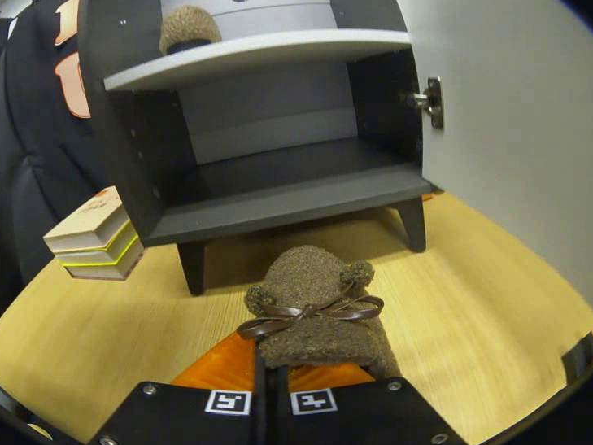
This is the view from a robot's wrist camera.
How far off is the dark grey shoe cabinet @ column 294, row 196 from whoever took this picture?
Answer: Around 27.2 centimetres
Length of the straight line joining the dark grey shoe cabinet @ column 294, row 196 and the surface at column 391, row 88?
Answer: Around 21.0 centimetres
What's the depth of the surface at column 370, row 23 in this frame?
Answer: Around 27.4 centimetres
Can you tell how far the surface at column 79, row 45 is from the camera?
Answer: Around 12.3 centimetres
